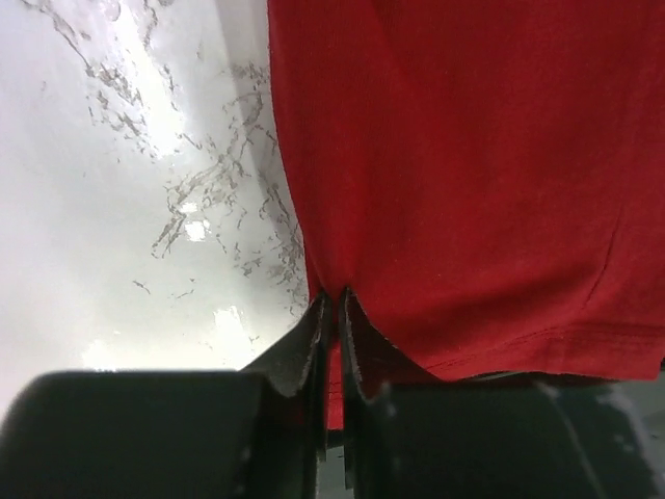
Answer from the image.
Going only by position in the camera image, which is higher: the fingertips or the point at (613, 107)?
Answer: the point at (613, 107)
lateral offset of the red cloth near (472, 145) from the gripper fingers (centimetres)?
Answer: right: 4.2 centimetres
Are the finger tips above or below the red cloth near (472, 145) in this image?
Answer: below
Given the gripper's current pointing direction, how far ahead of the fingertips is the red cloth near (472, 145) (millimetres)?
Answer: 21 millimetres
